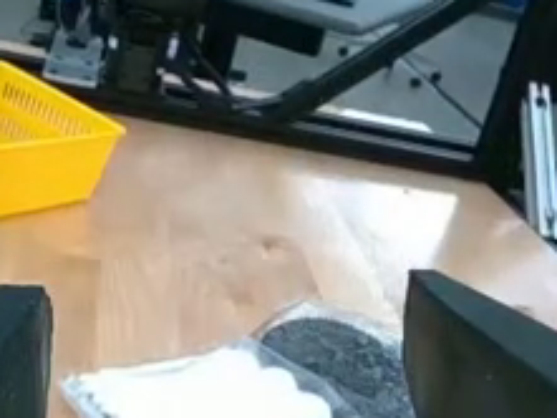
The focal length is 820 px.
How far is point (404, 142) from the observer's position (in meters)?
0.85

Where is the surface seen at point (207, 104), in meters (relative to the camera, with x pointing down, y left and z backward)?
(-0.101, 0.070, -0.783)

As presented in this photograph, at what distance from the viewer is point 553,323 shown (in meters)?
0.58

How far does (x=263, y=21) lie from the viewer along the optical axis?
1204 mm

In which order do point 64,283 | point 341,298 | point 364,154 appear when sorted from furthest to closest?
point 364,154
point 341,298
point 64,283

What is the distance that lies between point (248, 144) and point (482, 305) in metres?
0.68

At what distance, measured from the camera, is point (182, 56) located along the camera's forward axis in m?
0.79

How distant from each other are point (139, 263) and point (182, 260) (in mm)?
31

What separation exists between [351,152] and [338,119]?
0.04 m

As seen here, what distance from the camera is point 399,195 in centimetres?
75.0

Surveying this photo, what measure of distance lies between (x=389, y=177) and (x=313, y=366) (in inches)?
15.95

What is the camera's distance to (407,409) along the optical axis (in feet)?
1.32

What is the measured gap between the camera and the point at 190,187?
63.5cm

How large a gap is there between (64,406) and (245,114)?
46.9 cm

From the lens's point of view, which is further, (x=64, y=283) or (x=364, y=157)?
(x=364, y=157)

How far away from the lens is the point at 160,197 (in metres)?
0.60

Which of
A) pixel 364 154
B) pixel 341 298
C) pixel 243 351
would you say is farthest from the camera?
pixel 364 154

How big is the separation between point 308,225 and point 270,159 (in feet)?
0.45

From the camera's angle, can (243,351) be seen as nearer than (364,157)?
Yes

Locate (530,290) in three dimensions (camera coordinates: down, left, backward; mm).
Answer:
(58, -178, -629)

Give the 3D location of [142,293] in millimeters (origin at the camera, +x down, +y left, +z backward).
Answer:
(49, 80, -471)

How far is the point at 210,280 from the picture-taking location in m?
0.51

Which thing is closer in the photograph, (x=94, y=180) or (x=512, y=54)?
(x=94, y=180)
